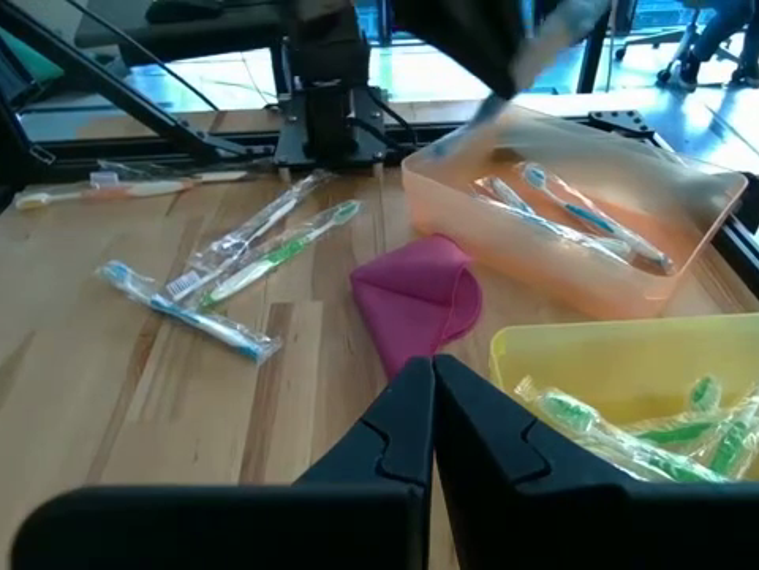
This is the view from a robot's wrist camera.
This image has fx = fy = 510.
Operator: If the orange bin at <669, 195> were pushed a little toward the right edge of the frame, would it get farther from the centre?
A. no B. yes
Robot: B
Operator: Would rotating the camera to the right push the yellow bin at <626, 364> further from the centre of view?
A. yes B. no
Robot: B
